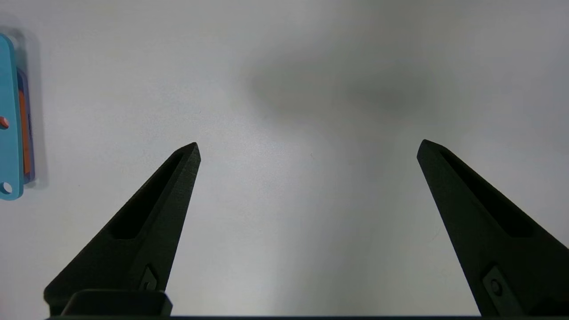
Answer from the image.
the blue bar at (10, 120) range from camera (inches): 7.8
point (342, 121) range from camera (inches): 8.2
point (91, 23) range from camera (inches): 7.5
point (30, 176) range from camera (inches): 8.7
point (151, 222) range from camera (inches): 3.1
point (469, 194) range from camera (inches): 3.4
